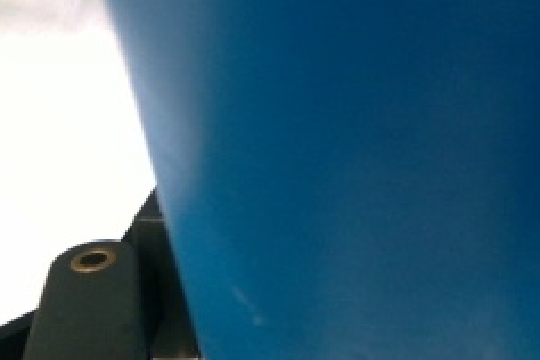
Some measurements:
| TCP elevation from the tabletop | 7.0 cm |
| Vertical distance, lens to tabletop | 15.2 cm |
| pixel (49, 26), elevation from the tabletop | 0.0 cm |
